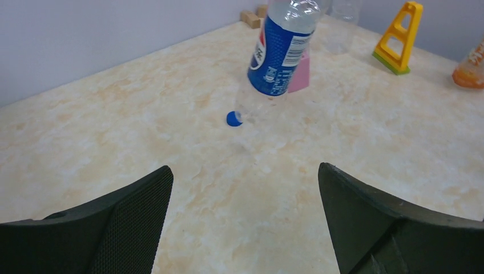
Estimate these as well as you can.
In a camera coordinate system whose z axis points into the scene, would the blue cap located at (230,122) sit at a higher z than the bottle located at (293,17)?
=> yes
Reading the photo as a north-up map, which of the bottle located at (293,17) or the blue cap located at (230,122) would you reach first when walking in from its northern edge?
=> the bottle
